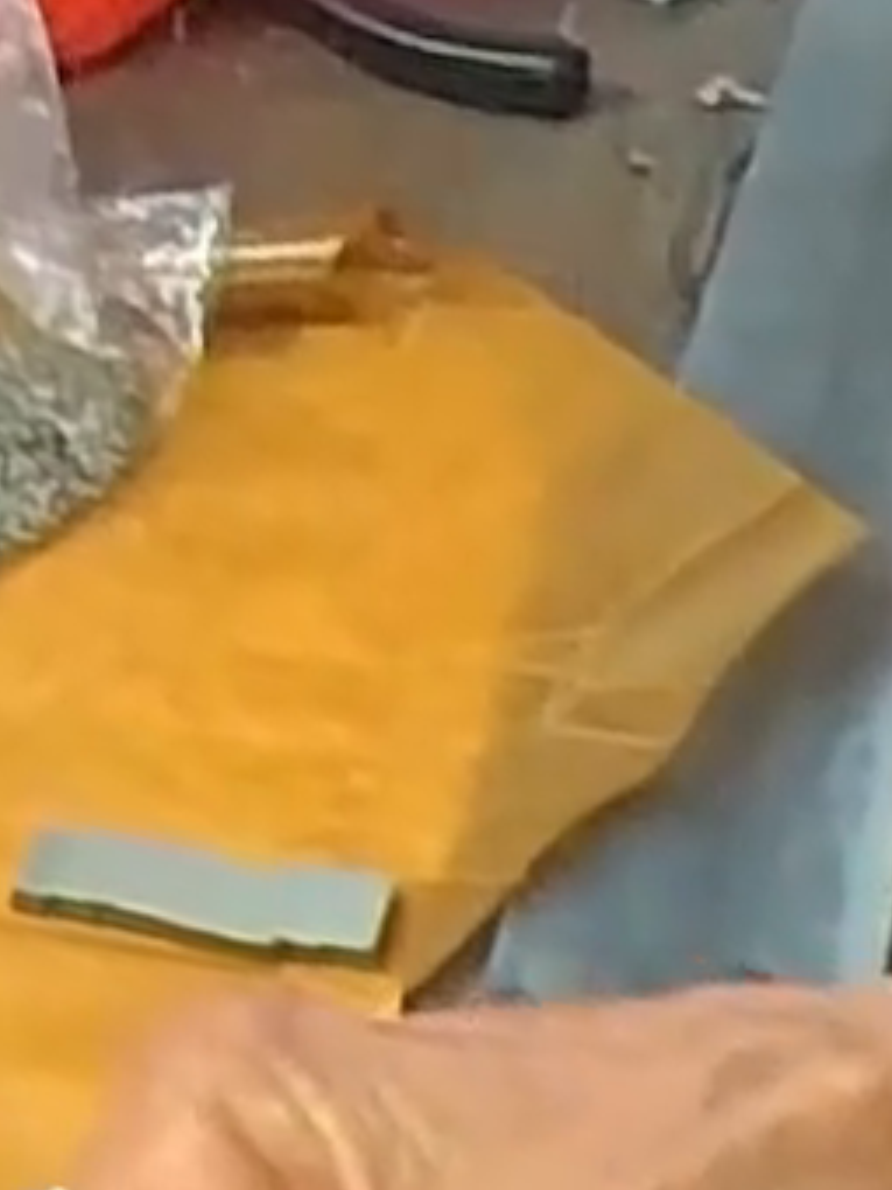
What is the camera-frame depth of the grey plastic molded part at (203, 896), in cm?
35.7
